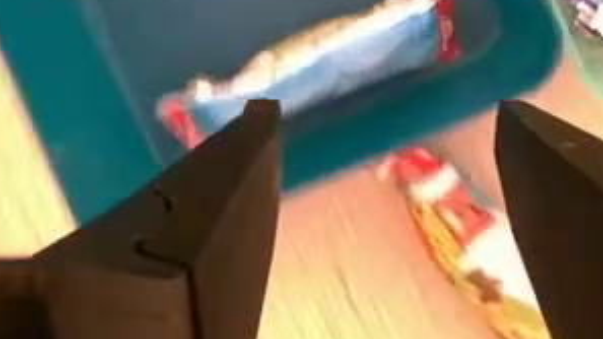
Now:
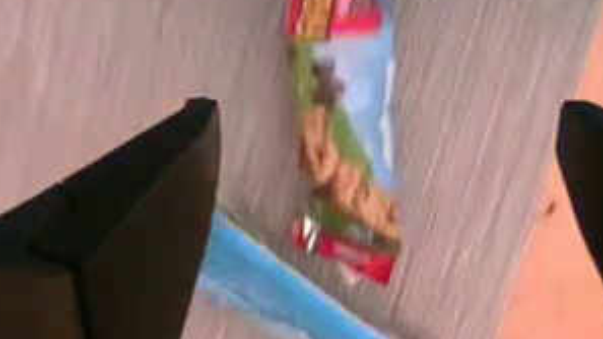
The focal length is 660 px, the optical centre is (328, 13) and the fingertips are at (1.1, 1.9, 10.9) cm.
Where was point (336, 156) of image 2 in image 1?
[527, 329]
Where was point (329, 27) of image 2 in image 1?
[460, 244]
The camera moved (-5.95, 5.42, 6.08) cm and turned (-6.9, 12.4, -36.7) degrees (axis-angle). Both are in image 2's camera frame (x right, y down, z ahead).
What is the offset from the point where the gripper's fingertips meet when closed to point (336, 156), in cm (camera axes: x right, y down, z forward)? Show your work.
Match in image 1: (527, 329)
Lens distortion: small
Corrected for the turn = (527, 329) rotated by (6.9, -12.4, 36.7) degrees = (194, 247)
Shift in x = 194 - 336 = -142 px
Pixels from centre = 194 - 328 = -134 px
Depth = (focal length * move right - pixels from centre * move ahead) / shift = (660 * (-5.95) - (-134) * 6.08) / (-142) = (-3927 - (-814.72)) / (-142) = -3112.28 / (-142) = 21.9 cm
Right of the camera = (x - centre x) * depth / focal length = (336 - 328) * 21.9 / 660 = 0.3 cm
Down from the camera = (y - centre y) * depth / focal length = (156 - 13) * 21.9 / 660 = 4.7 cm
Offset = (right, down, depth) - fingertips = (0.3, 4.7, 21.9) - (1.1, 1.9, 10.9) = (-0.8, 2.8, 11.0) cm
Is that point where the fingertips would close? no
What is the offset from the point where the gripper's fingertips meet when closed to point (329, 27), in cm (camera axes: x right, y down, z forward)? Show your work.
Match in image 1: (460, 244)
Lens distortion: small
Corrected for the turn = (460, 244) rotated by (6.9, -12.4, 36.7) degrees = (189, 151)
Shift in x = 189 - 329 = -140 px
Pixels from centre = 189 - 328 = -139 px
Depth = (focal length * move right - pixels from centre * move ahead) / shift = (660 * (-5.95) - (-139) * 6.08) / (-140) = (-3927 - (-845.12)) / (-140) = -3081.88 / (-140) = 22.0 cm
Right of the camera = (x - centre x) * depth / focal length = (329 - 328) * 22.0 / 660 = 0.0 cm
Down from the camera = (y - centre y) * depth / focal length = (27 - 13) * 22.0 / 660 = 0.5 cm
Offset = (right, down, depth) - fingertips = (0.0, 0.5, 22.0) - (1.1, 1.9, 10.9) = (-1.1, -1.4, 11.1) cm
Is that point where the fingertips would close? no
